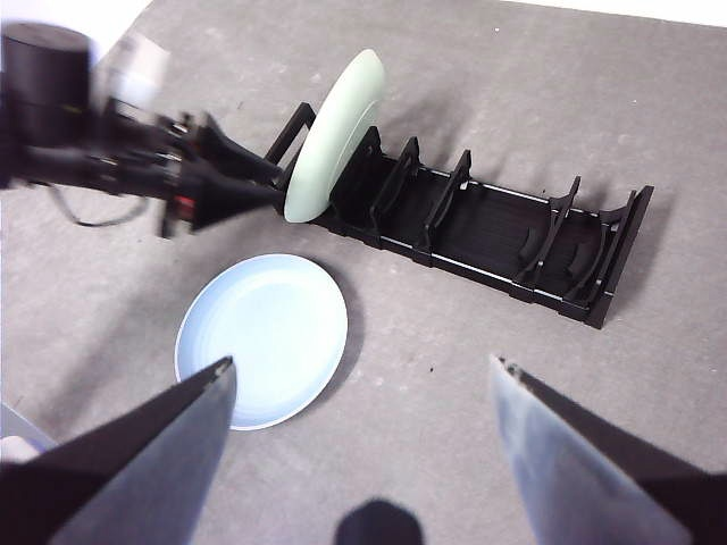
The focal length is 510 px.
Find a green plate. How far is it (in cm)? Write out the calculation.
Position in the image: (335, 130)
Edge pixels: (288, 222), (379, 57)
Span in the image = √((379 - 288)² + (222 - 57)²) = 188 px
True span ≈ 18.7 cm
Depth = focal length × true span / span in the image = 510 × 18.7 / 188 = 50.7 cm
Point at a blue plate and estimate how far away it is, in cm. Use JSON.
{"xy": [264, 334], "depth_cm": 58.2}
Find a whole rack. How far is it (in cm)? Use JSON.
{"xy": [489, 243], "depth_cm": 56.0}
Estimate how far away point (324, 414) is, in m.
0.526
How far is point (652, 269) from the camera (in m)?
0.510
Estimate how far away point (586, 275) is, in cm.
49.5
